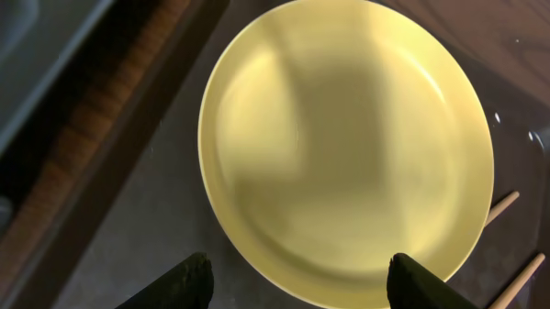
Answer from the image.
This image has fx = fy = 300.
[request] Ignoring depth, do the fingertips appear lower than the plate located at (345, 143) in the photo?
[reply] Yes.
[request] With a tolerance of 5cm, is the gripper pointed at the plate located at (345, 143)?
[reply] Yes.
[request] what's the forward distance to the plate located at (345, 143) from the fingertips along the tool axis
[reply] Roughly 11cm.
